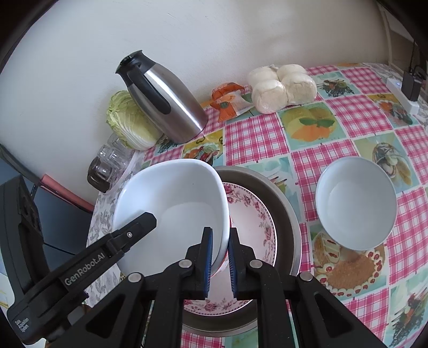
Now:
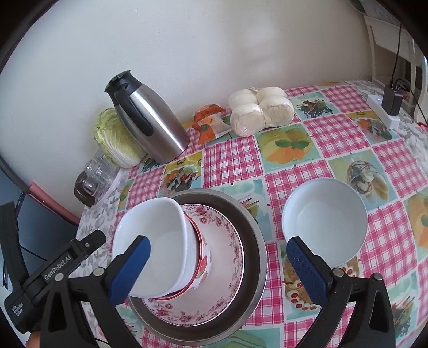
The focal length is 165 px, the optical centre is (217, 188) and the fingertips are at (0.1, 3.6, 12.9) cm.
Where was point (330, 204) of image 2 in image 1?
[360, 184]
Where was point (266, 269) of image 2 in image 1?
[300, 251]
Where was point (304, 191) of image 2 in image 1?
[335, 170]
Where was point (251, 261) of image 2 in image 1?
[284, 242]
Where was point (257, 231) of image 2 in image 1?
[290, 210]
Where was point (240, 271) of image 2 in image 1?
[273, 254]
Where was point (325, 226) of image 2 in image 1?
[356, 207]
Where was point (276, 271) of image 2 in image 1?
[306, 254]
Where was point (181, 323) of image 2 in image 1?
[206, 312]
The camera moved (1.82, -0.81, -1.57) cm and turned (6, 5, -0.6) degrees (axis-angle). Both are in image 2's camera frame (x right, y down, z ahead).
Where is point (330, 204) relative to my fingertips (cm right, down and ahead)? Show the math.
In image 1: (360, 184)
Lens distortion: too large to triangulate
Depth ≈ 18.4 cm
Right of the camera ≈ 15.4 cm
Down from the camera ≈ 2.1 cm
From the fingertips = (right, down, depth) - fingertips = (15.4, 2.1, 18.4) - (0.1, 3.6, 12.9) = (15.3, -1.5, 5.5) cm
Would closing now pinch that exact spot? no
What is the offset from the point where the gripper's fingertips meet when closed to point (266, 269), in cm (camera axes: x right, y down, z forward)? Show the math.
In image 1: (300, 251)
Lens distortion: too large to triangulate
Depth ≈ 16.0 cm
Right of the camera ≈ 5.4 cm
Down from the camera ≈ 8.9 cm
From the fingertips = (right, down, depth) - fingertips = (5.4, 8.9, 16.0) - (0.1, 3.6, 12.9) = (5.3, 5.3, 3.1) cm
Would closing now pinch that exact spot? no
